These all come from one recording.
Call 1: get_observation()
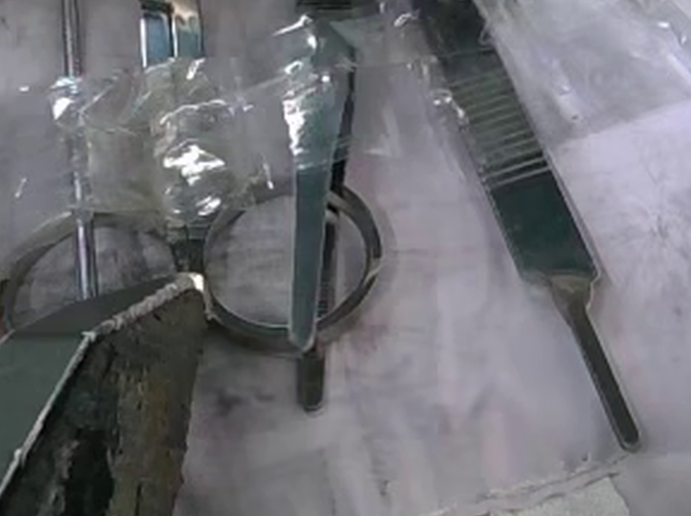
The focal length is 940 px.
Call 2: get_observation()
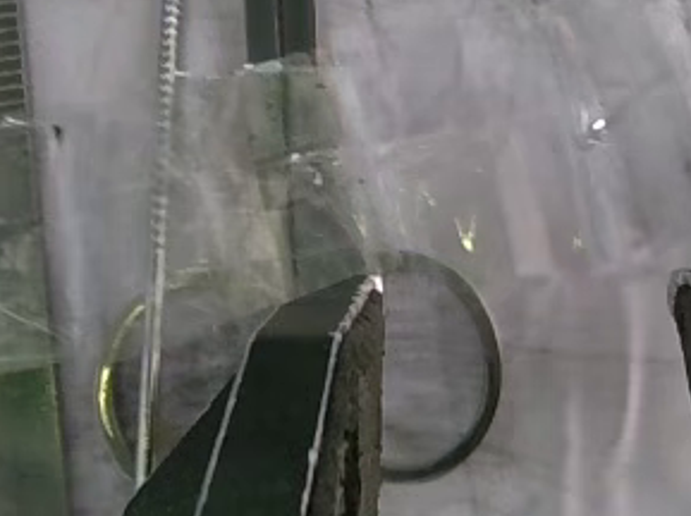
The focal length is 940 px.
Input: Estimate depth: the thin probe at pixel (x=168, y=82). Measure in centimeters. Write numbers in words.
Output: twelve centimetres
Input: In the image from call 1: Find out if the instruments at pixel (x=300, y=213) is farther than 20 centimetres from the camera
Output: no
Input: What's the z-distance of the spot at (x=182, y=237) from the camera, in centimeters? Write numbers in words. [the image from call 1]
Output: twelve centimetres
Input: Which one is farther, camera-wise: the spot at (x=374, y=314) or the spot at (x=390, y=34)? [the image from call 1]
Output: the spot at (x=390, y=34)
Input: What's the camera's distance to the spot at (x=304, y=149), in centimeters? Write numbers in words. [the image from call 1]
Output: twelve centimetres
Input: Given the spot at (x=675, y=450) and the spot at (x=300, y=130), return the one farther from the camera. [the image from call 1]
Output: the spot at (x=300, y=130)
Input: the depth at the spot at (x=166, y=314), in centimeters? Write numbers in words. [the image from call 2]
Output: eleven centimetres
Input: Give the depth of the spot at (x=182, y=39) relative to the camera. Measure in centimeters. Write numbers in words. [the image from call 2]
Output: twelve centimetres
